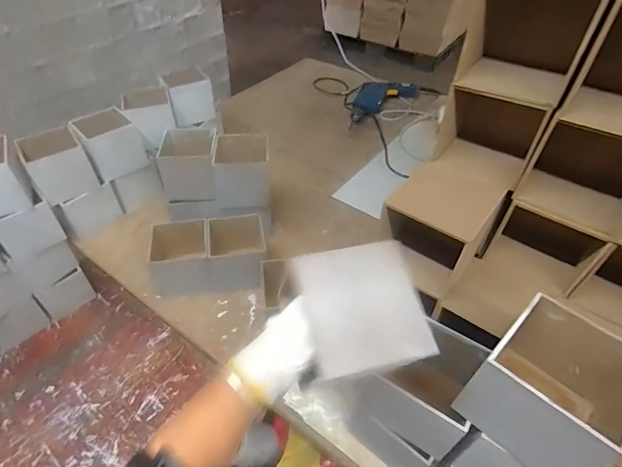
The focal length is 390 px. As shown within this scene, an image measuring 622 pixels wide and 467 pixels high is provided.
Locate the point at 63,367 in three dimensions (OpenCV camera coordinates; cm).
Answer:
(-57.3, 30.8, 85.3)

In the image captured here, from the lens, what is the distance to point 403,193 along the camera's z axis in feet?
1.64

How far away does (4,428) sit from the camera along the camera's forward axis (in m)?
0.75

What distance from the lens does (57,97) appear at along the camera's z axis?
1.42 metres

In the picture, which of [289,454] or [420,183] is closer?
[420,183]

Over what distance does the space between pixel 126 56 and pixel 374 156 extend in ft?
3.79

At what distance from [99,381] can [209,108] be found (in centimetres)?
74.1

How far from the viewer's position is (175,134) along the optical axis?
2.827ft

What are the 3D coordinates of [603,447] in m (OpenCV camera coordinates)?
(0.235, 0.172, 0.317)

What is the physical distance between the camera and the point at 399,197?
0.49 m

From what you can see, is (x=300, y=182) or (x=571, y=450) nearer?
(x=571, y=450)

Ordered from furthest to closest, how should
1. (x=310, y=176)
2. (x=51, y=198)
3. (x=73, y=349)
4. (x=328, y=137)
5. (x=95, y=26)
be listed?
(x=95, y=26), (x=328, y=137), (x=310, y=176), (x=73, y=349), (x=51, y=198)

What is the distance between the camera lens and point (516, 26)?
19.57 inches

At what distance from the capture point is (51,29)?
4.355 ft

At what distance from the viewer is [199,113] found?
41.12 inches

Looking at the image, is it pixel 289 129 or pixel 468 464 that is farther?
pixel 289 129

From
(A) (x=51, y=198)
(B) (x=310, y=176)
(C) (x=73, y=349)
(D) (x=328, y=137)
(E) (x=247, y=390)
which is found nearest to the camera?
(E) (x=247, y=390)

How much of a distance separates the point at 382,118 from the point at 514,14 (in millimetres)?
803

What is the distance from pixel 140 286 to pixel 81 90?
1102mm

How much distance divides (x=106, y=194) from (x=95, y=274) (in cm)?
26.3

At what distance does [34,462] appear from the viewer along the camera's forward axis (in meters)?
0.71

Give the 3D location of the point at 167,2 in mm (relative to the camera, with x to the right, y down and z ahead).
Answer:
(-606, -969, 1642)

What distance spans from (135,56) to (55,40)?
32.0 cm
